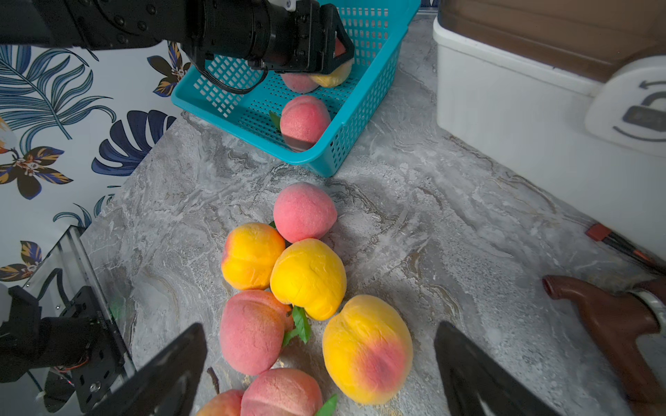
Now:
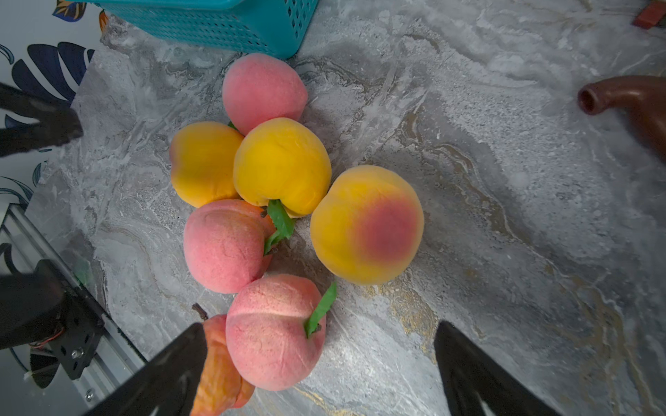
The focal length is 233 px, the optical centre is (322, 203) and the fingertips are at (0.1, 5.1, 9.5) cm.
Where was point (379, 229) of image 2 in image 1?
[376, 364]
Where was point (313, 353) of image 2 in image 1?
out of view
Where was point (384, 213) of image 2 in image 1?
[381, 352]
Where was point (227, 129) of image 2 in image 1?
[271, 231]
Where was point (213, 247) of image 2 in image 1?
[246, 336]
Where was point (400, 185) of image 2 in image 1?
[397, 328]
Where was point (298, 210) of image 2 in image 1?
[316, 318]
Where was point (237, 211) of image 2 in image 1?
[268, 305]
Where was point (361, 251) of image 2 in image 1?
[360, 378]
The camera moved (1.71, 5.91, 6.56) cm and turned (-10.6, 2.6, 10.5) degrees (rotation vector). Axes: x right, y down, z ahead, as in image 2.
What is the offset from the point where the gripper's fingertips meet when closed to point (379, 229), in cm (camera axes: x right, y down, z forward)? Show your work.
Same point in image 1: (376, 364)
Lens distortion: small, but non-square pixels can throw off triangulation
Estimated depth: about 13.8 cm
Right of the camera = (x - centre x) * depth / focal length = (379 - 322) * 13.8 / 233 = 3.4 cm
Down from the camera = (y - centre y) * depth / focal length = (229 - 203) * 13.8 / 233 = 1.5 cm
From the fingertips = (right, down, depth) - fingertips = (3.4, 1.5, 13.8) - (0.1, 5.1, 9.5) = (3.3, -3.6, 4.3) cm
Between the fingers? no
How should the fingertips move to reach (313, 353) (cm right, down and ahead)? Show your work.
Same point in image 1: out of view, so can't triangulate
Estimated depth: about 16.3 cm
Right of the camera: about -0.7 cm
Down from the camera: about 9.8 cm
From the fingertips = (right, down, depth) - fingertips = (-0.7, 9.8, 16.3) - (0.1, 5.1, 9.5) = (-0.8, 4.7, 6.8) cm
Between the fingers? no
